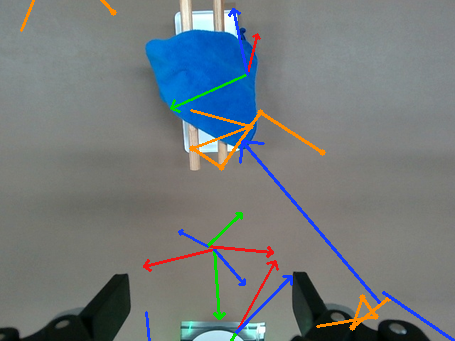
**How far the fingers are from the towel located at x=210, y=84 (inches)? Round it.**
11

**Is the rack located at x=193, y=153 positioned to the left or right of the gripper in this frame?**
left

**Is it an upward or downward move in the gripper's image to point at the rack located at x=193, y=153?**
up

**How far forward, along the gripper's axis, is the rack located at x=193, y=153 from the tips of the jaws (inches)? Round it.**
9

